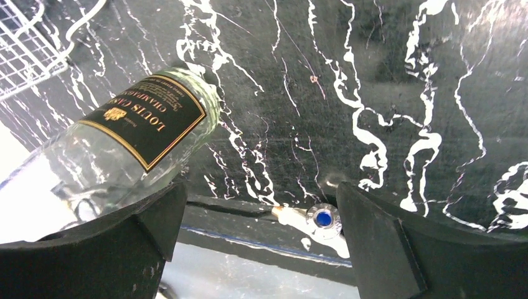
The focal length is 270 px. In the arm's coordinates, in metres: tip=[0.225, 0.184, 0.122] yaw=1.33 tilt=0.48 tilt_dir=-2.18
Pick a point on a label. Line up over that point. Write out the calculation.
Label: pixel (150, 115)
Going straight down, the gripper lands at: (318, 99)
Offset right in the image ≈ -0.103 m
Offset up in the image ≈ 0.003 m
Image right, in the arm's axes = (cos(yaw), sin(yaw)) = (cos(1.33), sin(1.33)) = (0.238, 0.971)
Image up, in the arm's axes = (-sin(yaw), cos(yaw)) = (-0.971, 0.238)
Move = offset right × image right + offset up × image up = -0.103 × (0.238, 0.971) + 0.003 × (-0.971, 0.238) = (-0.027, -0.099) m
New position = tip + move = (0.225, 0.184) + (-0.027, -0.099) = (0.198, 0.085) m
Length of the move = √((-0.027)² + (-0.099)²) = 0.103 m
Lined up already (within 0.02 m)? 0.103 ≥ 0.02, so no
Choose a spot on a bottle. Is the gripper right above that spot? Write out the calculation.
Bottle: pixel (119, 154)
Going straight down, the gripper lands at: (318, 99)
Offset right in the image ≈ -0.098 m
Offset up in the image ≈ -0.006 m
Image right, in the arm's axes = (cos(yaw), sin(yaw)) = (cos(1.33), sin(1.33)) = (0.238, 0.971)
Image up, in the arm's axes = (-sin(yaw), cos(yaw)) = (-0.971, 0.238)
Move = offset right × image right + offset up × image up = -0.098 × (0.238, 0.971) + (-0.006) × (-0.971, 0.238) = (-0.017, -0.097) m
New position = tip + move = (0.225, 0.184) + (-0.017, -0.097) = (0.208, 0.087) m
Length of the move = √((-0.017)² + (-0.097)²) = 0.098 m
Lined up (within 0.02 m)? 0.098 ≥ 0.02, so no
